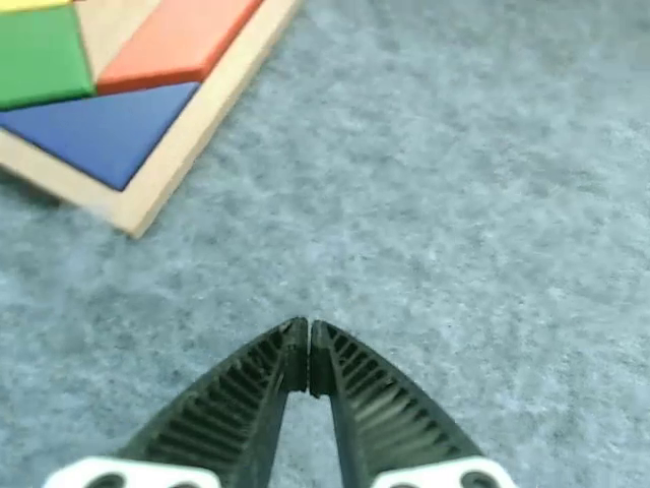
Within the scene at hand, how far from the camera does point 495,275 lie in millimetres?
164

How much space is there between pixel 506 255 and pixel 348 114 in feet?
0.257

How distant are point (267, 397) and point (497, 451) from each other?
91mm

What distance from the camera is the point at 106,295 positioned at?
0.140 meters

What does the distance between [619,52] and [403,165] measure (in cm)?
12.1

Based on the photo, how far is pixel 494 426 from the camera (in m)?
0.149

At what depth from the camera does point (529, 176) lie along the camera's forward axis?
17.9 cm

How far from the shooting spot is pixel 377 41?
185mm

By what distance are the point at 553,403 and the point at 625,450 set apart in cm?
2.9

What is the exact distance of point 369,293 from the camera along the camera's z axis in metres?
0.155

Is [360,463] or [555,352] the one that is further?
[555,352]

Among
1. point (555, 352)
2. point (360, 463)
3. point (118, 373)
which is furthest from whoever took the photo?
point (555, 352)

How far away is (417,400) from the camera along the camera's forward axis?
0.093 metres

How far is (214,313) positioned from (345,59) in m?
0.109

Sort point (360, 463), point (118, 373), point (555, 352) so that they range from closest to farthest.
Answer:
1. point (360, 463)
2. point (118, 373)
3. point (555, 352)

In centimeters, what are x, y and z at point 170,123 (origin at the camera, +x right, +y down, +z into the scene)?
(-5.5, -4.0, 15.2)

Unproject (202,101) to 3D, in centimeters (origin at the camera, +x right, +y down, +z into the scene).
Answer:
(-4.6, -4.8, 15.5)

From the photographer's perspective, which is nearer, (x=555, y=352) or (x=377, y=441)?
(x=377, y=441)

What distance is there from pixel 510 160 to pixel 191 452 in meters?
0.153

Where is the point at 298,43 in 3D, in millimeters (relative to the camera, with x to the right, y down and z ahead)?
(-15, -78, 179)

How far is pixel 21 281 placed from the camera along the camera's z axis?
0.138m

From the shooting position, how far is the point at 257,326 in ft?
0.477
